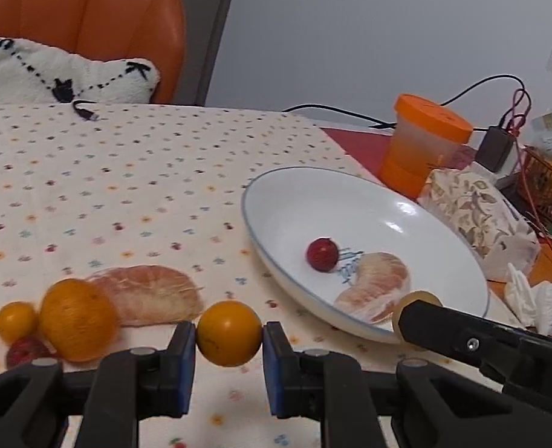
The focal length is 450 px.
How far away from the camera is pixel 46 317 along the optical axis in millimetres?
186

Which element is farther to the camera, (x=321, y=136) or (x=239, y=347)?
(x=321, y=136)

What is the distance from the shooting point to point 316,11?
4.079 feet

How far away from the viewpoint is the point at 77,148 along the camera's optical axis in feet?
1.226

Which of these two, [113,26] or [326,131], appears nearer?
[326,131]

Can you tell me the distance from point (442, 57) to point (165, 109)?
2.313ft

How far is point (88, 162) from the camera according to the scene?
360 millimetres

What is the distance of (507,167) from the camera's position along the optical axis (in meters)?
0.648

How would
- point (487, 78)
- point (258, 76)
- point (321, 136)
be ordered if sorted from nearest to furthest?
point (321, 136), point (487, 78), point (258, 76)

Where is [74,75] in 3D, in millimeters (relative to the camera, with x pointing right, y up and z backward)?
(-354, 266, -714)

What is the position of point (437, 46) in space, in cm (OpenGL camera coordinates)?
(37.7, 40.4, -93.3)

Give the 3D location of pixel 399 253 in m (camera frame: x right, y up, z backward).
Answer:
(0.104, -0.025, -0.371)

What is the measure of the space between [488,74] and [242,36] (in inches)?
39.09

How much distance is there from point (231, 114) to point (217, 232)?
26.7 cm

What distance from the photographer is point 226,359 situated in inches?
5.68

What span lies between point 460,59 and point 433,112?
1.723ft

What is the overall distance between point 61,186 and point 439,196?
371 millimetres

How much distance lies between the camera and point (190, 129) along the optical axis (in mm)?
480

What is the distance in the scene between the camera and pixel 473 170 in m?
0.636

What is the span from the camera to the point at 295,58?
4.401ft

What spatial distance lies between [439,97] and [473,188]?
2.007ft

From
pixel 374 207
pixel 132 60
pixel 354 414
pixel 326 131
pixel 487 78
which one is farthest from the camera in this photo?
pixel 487 78

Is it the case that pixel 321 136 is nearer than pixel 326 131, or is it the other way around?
pixel 321 136
